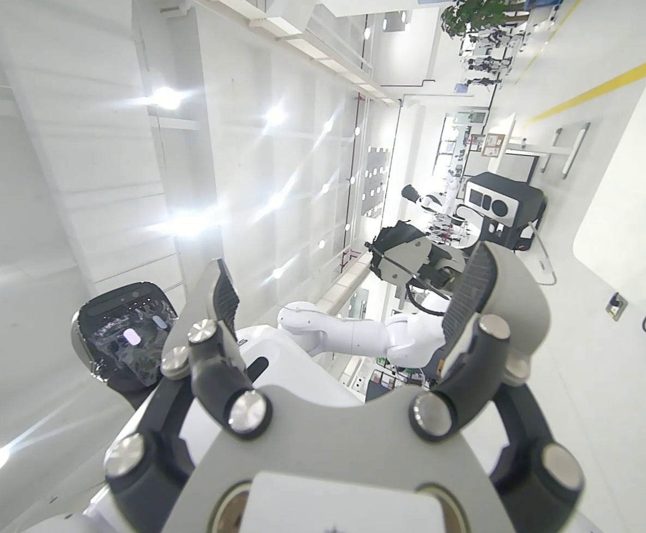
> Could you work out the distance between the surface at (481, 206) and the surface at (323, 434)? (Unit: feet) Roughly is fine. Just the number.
10
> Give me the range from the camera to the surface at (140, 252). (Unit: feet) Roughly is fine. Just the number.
11
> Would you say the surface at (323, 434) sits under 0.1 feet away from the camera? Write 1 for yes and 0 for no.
0
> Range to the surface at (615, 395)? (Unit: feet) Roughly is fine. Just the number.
4
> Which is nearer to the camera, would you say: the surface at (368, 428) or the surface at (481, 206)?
surface at (368, 428)
